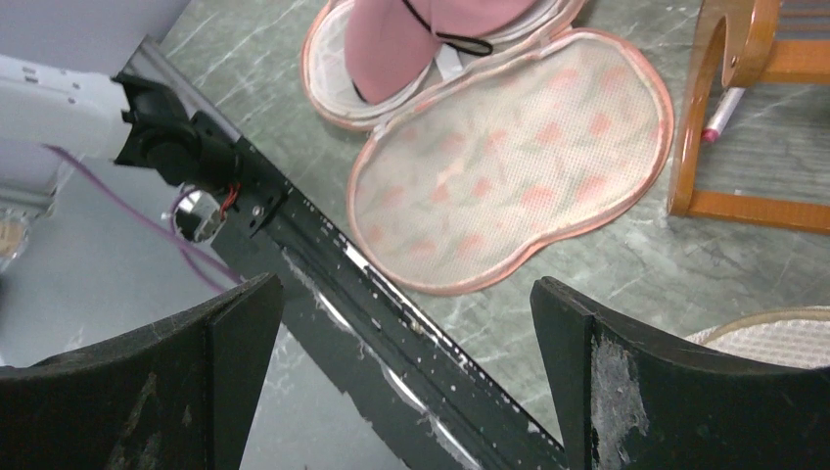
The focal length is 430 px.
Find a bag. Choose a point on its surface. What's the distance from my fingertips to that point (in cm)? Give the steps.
Where the fingertips would meet: pixel (406, 286), depth ≈ 14.9 cm
Bag: pixel (510, 162), depth ≈ 40.7 cm
Forward = object depth - fingertip depth = 40.7 - 14.9 = 25.8 cm
Right of the fingertips ≈ 9.0 cm
Down from the fingertips ≈ -8.7 cm
Straight-line distance = √(forward² + right² + down²) = √(25.8² + 9.0² + (-8.7)²) = 28.7 cm
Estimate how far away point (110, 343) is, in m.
0.086
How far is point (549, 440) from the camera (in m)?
0.354
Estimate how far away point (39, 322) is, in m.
0.609
